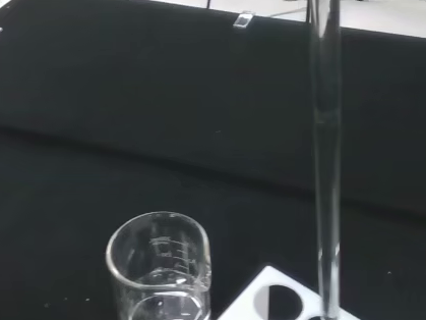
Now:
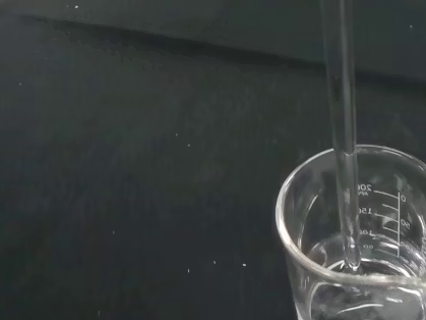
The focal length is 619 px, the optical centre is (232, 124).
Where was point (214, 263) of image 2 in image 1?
[66, 299]
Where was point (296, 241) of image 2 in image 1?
[121, 271]
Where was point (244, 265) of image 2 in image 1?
[87, 300]
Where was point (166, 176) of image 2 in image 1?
[31, 239]
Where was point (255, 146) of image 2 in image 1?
[101, 216]
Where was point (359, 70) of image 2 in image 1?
[178, 163]
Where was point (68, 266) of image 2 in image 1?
out of view
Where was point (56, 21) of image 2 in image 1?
out of view
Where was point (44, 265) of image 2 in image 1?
out of view
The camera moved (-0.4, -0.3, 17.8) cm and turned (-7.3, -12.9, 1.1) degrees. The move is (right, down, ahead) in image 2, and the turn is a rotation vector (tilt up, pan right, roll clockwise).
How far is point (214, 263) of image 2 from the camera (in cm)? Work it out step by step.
Same point in image 1: (66, 299)
Lens distortion: small
Without the rotation = (66, 299) rotated by (7.3, 12.9, -1.1) degrees = (214, 213)
Disparity in y = 213 - 263 = -50 px
Pixels from centre = 213 - 124 = 89 px
Depth = (focal length * move down - pixels from centre * move ahead) / disparity = (619 * (-0.3) - 89 * 17.8) / (-50) = (-185.7 - 1584.2) / (-50) = -1769.9 / (-50) = 35.4 cm
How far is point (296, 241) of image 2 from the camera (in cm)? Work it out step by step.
Same point in image 1: (121, 271)
Lens distortion: small
Without the rotation = (121, 271) rotated by (7.3, 12.9, -1.1) degrees = (265, 189)
Disparity in y = 189 - 241 = -52 px
Pixels from centre = 189 - 124 = 65 px
Depth = (focal length * move down - pixels from centre * move ahead) / disparity = (619 * (-0.3) - 65 * 17.8) / (-52) = (-185.7 - 1157) / (-52) = -1342.7 / (-52) = 25.8 cm
